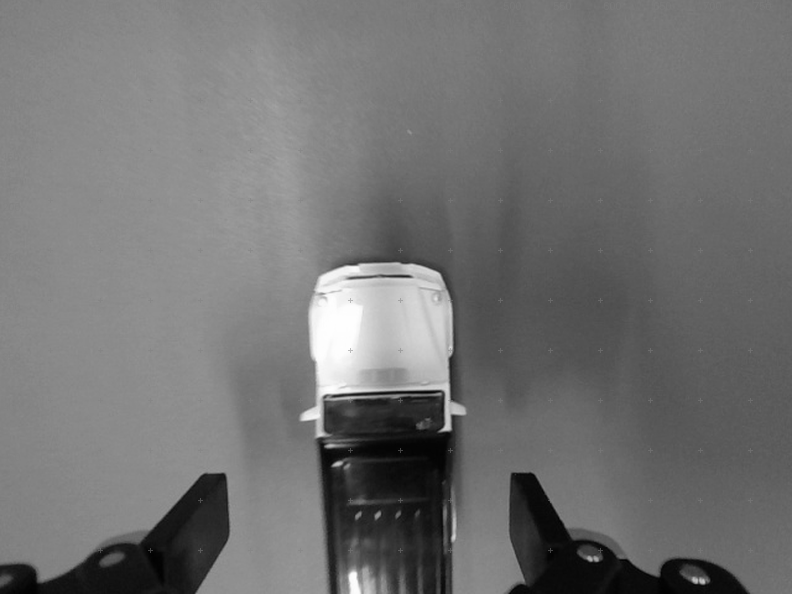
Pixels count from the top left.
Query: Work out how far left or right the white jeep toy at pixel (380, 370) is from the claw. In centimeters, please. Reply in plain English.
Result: From here, 0.4cm to the right.
